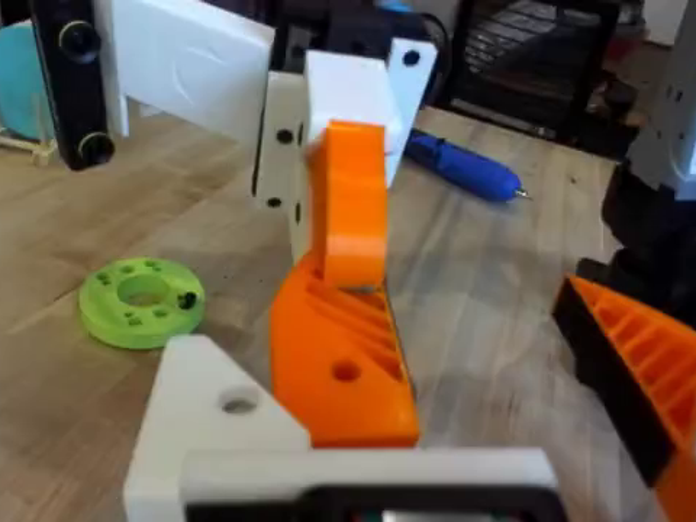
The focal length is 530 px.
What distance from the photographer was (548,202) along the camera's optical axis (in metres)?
0.715

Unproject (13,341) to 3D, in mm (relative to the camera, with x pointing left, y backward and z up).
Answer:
(228, -345, -55)

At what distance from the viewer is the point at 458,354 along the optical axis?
429 millimetres

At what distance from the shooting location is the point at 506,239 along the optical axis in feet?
1.985

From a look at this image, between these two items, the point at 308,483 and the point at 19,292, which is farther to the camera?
the point at 19,292

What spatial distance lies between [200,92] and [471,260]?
0.365m

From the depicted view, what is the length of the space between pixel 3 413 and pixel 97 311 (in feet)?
0.287

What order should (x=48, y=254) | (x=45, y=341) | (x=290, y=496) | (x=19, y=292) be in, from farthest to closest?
(x=48, y=254), (x=19, y=292), (x=45, y=341), (x=290, y=496)

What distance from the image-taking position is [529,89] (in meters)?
1.821

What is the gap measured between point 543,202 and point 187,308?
51.0cm

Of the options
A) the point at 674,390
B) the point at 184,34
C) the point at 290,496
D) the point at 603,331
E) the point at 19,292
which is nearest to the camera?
the point at 290,496

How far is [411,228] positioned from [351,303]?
0.442m

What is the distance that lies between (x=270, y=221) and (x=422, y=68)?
330 millimetres

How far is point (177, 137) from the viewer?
2.163ft

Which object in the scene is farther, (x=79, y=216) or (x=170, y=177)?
(x=170, y=177)

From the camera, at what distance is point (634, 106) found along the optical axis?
66.64 inches

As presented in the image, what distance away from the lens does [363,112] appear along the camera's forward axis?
0.180m

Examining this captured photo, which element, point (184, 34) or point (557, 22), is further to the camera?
point (557, 22)

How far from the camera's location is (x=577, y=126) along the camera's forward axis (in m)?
1.683

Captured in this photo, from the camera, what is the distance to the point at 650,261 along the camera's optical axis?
419 millimetres

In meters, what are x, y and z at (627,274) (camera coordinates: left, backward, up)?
(-0.227, -0.448, -0.011)

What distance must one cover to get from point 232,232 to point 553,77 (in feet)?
5.398

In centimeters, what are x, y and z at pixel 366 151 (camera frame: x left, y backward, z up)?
(-0.6, -17.1, 3.5)
